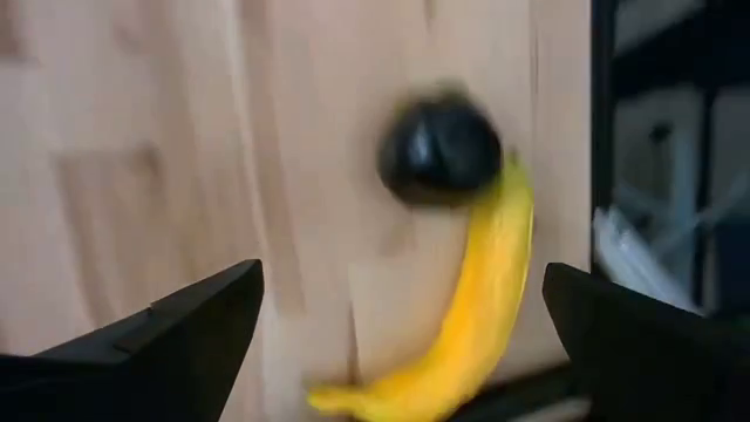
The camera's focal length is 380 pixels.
> By how much, and which way, is the banana @ (465, 315) off to the side of the gripper?
0.045 m to the right.
> In the gripper frame, how far must I translate up or down so I'm aligned with the banana @ (465, 315)?
0.087 m down.
> Project the fingertip-to-plum @ (440, 149) vector onto the approach axis: how long is it?
About 0.097 m.
> How deep is the banana @ (465, 315) relative to the fingertips, in the gripper's pointing direction?
About 0.107 m.
> Left or right: which way must the jaws travel to line up with the plum @ (440, 149)?
Right.
